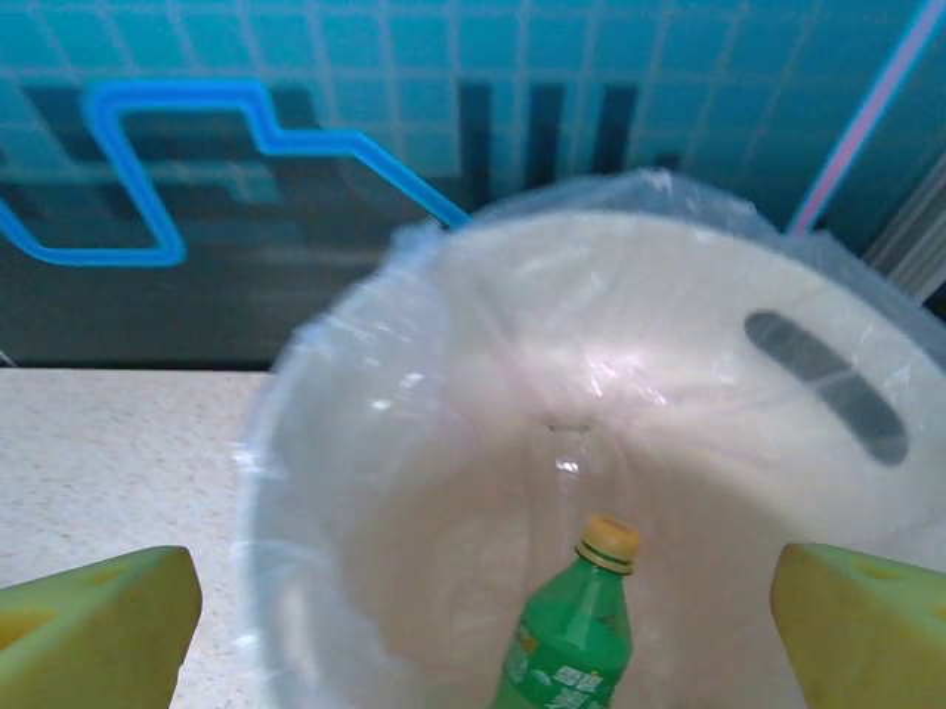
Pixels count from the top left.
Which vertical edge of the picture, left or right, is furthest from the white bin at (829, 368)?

Left.

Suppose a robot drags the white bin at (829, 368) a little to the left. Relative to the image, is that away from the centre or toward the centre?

Toward the centre.

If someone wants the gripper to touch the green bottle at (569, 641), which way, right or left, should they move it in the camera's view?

Right.

